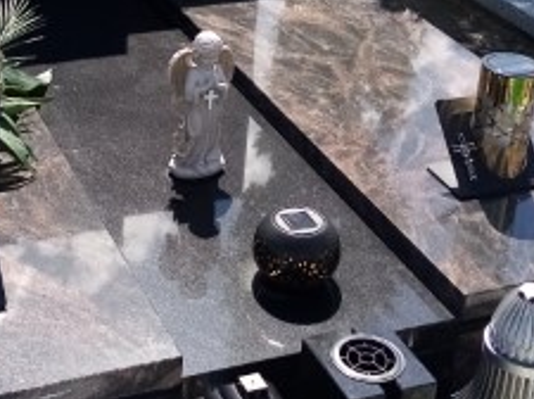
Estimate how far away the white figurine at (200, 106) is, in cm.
205.0
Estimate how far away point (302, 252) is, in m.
1.718
